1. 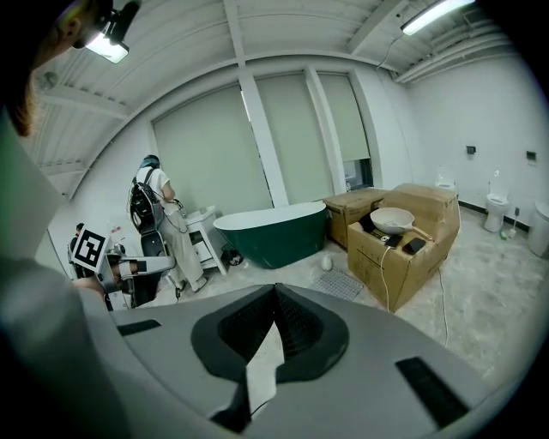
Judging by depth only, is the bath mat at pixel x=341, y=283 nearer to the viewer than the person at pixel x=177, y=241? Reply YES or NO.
YES
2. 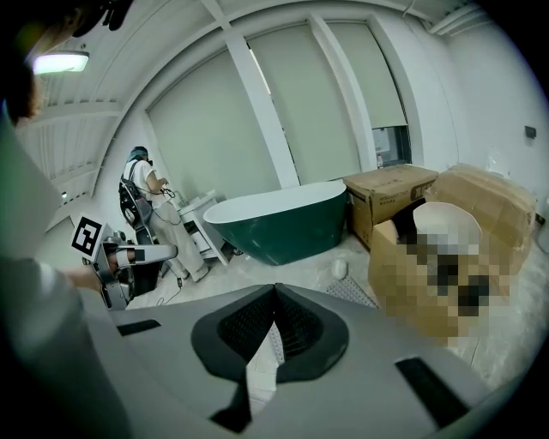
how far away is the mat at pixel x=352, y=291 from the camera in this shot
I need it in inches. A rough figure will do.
Looks like 28 inches.
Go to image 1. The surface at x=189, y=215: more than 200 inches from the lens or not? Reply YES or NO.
NO
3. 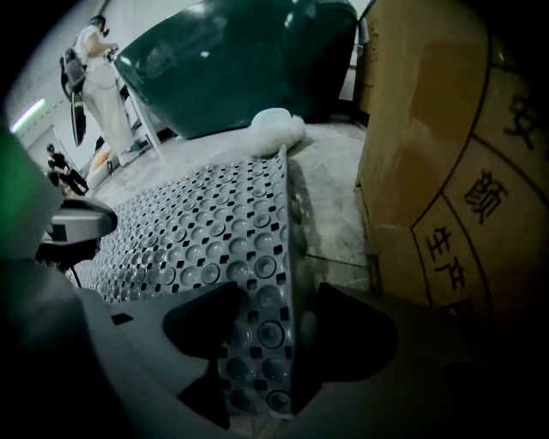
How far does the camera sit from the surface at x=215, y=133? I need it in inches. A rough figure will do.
20 inches.
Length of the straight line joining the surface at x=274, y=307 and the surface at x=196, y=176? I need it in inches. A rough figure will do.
Around 11 inches, point to point.
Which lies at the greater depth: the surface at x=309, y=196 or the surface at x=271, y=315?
The surface at x=309, y=196 is further away.
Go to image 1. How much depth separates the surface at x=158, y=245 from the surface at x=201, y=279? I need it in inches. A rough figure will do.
Around 19 inches, I think.
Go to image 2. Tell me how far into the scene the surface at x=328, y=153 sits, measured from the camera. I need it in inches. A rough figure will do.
About 51 inches from the camera.
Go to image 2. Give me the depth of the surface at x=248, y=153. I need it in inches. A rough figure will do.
I'd estimate 56 inches.
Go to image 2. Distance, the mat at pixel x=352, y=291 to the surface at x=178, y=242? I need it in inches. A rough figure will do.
About 61 inches, straight-line.
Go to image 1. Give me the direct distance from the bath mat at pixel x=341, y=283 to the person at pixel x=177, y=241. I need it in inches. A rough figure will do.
The distance is about 62 inches.
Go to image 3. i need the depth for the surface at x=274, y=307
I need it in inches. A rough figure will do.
The depth is 4 inches.
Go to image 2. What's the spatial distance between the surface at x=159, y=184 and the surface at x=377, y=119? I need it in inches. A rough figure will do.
Just about 96 inches.
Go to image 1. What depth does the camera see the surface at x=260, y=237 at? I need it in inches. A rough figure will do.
It's about 46 inches away.
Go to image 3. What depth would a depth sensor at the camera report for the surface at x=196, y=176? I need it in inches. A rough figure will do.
The surface at x=196, y=176 sits about 9 inches away.
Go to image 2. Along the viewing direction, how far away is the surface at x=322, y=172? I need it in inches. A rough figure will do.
It's roughly 55 inches from the lens.
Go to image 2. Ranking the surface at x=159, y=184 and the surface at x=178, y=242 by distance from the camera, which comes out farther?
My answer is the surface at x=178, y=242.
